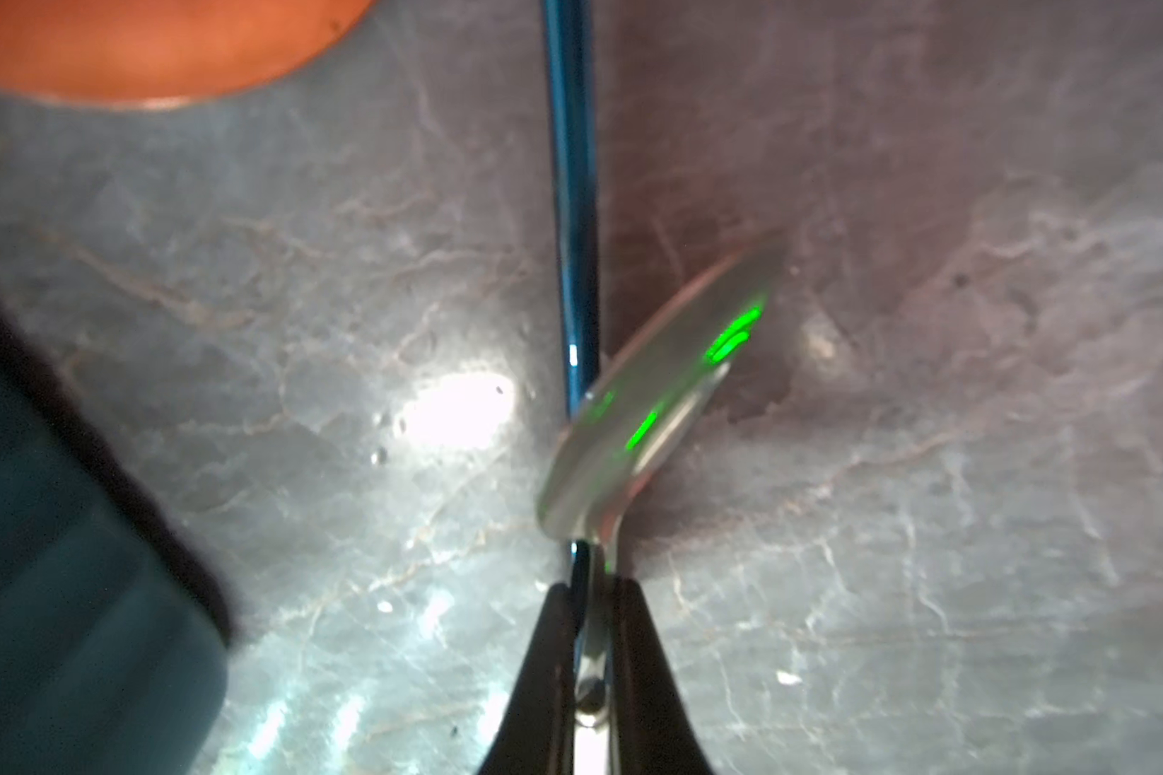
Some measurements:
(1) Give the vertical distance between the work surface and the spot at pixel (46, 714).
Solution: It's 1.3 in up.
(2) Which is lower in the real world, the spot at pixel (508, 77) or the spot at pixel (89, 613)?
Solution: The spot at pixel (508, 77) is lower.
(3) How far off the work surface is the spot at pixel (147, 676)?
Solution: Its height is 0.8 in.
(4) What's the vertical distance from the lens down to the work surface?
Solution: The camera is at 2.6 in.
